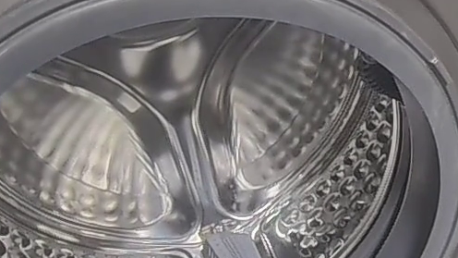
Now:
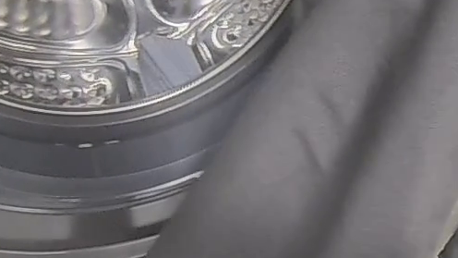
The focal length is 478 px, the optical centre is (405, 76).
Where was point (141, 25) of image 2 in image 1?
[207, 219]
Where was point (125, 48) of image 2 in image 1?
[190, 239]
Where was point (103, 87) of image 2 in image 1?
out of view
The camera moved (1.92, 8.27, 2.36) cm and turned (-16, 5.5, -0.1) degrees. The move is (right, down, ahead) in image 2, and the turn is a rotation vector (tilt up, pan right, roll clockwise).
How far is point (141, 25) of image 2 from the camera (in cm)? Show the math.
In image 1: (207, 219)
Lens distortion: too large to triangulate
Depth: about 55.2 cm
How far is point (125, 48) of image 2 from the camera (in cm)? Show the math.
In image 1: (190, 239)
Lens distortion: too large to triangulate
Depth: about 55.1 cm
